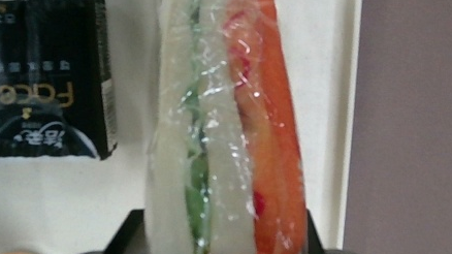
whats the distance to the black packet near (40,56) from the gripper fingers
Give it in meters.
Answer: approximately 0.102 m
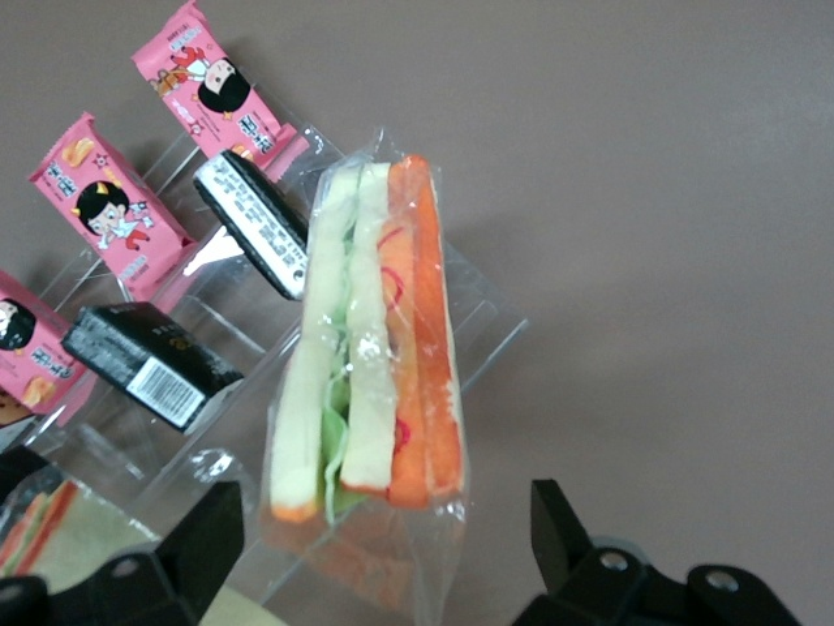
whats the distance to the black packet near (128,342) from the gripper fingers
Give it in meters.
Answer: approximately 0.165 m
